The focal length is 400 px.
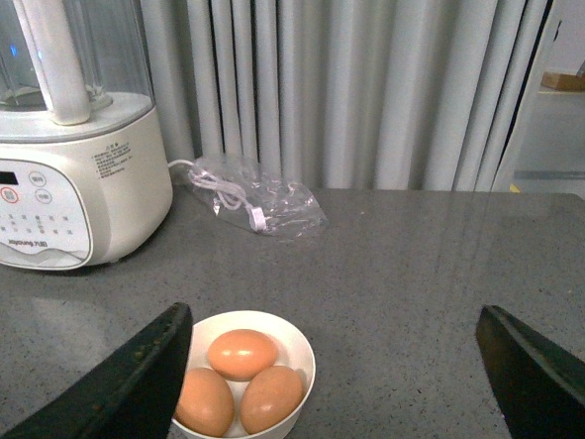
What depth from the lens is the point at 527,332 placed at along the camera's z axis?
0.084 metres

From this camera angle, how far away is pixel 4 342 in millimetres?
381

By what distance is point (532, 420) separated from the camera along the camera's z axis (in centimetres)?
8.0

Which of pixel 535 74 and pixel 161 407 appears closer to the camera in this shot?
pixel 161 407

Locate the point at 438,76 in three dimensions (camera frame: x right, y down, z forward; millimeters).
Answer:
(227, -222, 613)

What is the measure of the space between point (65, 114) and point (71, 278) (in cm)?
19.2

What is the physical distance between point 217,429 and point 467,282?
32.5 centimetres

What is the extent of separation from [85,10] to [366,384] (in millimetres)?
488

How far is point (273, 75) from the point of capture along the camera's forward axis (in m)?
0.586

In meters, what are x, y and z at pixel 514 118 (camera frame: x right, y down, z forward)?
(0.352, -0.160, 0.621)

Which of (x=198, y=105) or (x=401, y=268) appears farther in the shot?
(x=198, y=105)

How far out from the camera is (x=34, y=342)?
1.248ft

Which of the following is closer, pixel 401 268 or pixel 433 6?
pixel 401 268

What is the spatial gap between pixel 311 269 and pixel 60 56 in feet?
1.113

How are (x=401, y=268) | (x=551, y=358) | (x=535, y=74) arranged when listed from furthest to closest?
(x=535, y=74) > (x=401, y=268) > (x=551, y=358)

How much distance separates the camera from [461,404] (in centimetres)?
31.7

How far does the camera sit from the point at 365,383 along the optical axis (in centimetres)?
33.7

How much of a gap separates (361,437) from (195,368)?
139 mm

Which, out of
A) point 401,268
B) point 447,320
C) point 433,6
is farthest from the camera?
point 433,6

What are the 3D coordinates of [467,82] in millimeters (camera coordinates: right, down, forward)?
(259, -202, 581)

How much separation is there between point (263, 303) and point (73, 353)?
0.616ft

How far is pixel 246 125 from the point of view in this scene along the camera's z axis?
2.082 ft

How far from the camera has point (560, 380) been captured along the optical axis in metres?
0.071
